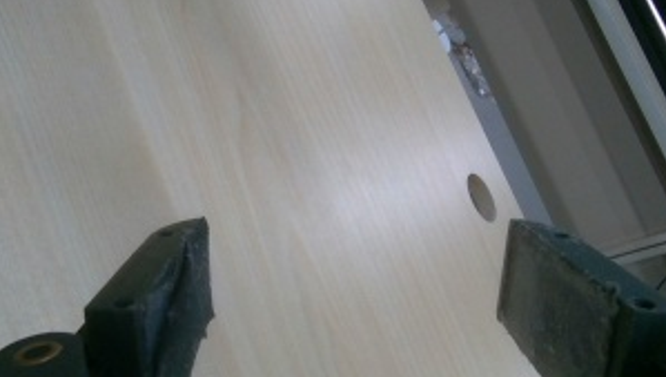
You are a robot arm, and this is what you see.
I want to know how far pixel [611, 279] is from the camera. Use metres. Number only.

0.075

Taking depth into account, what's the distance between pixel [622, 233] and pixel [633, 324], in metres? Number only.

1.572

Pixel [580, 268] vs pixel [606, 184]: is the first one nearer the camera? Reply YES or NO.

YES.

Say the depth of pixel [170, 275]. Use metres. Number only.

0.078

Is pixel [517, 262] at less than 0.23 m from the camera? Reply YES or NO.

YES.

